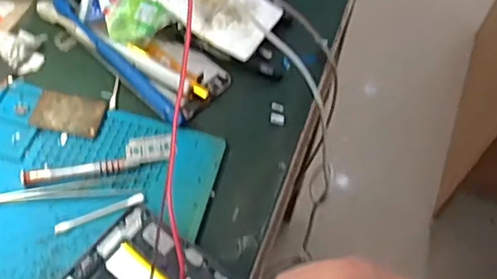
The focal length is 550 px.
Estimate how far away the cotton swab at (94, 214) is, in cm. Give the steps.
Edges: (54, 231), (144, 196)
True size ≈ 7.5 cm
Size in the image = √((144 - 54)² + (231 - 196)²) = 97 px
Distance = focal length × true size / size in the image = 550 × 7.5 / 97 = 42.5 cm
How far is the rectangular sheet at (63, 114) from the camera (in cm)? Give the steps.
Edges: (34, 108), (103, 122)
True size ≈ 6.2 cm
Size in the image = √((103 - 34)² + (122 - 108)²) = 70 px
Distance = focal length × true size / size in the image = 550 × 6.2 / 70 = 48.7 cm
